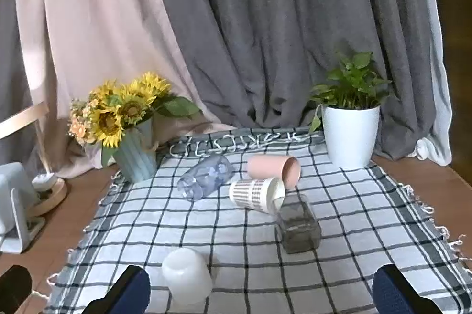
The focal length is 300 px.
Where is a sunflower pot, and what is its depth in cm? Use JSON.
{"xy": [135, 154], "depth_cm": 69.5}
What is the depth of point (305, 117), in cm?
81.8
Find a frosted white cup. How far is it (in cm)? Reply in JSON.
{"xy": [185, 270], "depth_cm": 37.7}
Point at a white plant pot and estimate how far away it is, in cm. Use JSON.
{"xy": [350, 130], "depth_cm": 62.2}
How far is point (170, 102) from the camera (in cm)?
72.0
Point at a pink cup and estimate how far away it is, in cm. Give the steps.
Position in the image: (262, 167)
Edge pixels: (248, 160), (300, 175)
Size in pixels = √((300 − 248)² + (175 − 160)²) = 54 px
True size ≈ 11.8 cm
Depth = focal length × true size ÷ size in pixels = 300 × 11.8 ÷ 54 = 65.6 cm
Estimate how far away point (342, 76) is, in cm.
57.8
